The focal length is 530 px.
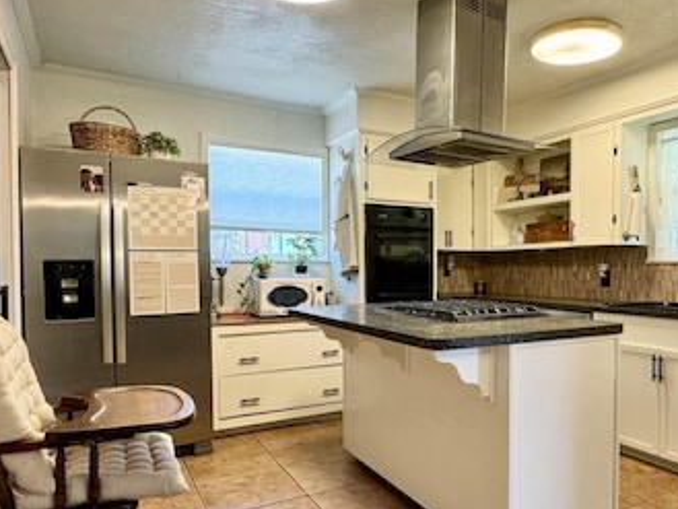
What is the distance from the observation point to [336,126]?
4.65 meters

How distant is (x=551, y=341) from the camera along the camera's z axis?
1.89m

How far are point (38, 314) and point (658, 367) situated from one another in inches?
138

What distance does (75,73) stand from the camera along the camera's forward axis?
411 centimetres

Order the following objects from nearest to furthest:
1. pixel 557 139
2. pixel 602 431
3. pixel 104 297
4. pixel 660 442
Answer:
1. pixel 602 431
2. pixel 660 442
3. pixel 104 297
4. pixel 557 139

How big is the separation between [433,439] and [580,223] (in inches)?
88.4

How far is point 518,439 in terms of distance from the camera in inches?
72.3

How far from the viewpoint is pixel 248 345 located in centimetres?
381

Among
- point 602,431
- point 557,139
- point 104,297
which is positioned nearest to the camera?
point 602,431

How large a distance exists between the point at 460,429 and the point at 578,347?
23.1 inches

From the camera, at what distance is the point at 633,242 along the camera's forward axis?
11.2 ft

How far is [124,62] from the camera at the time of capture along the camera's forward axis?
3.94m

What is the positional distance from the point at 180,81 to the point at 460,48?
7.92 ft

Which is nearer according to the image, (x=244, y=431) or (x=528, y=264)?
(x=244, y=431)

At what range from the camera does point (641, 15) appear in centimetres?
276

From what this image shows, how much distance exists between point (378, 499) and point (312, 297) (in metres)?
1.80

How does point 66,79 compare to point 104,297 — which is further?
point 66,79

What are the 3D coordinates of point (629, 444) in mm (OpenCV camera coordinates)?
(1781, 1159, 2928)

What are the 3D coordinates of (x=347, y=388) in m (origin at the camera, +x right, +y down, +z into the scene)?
(0.08, 0.81, 3.19)

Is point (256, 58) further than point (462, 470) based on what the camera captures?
Yes

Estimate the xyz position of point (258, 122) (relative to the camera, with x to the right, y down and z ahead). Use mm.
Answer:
(-608, -1081, 4637)

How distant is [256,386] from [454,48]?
2.56 m

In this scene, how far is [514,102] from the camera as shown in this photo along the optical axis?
14.6ft
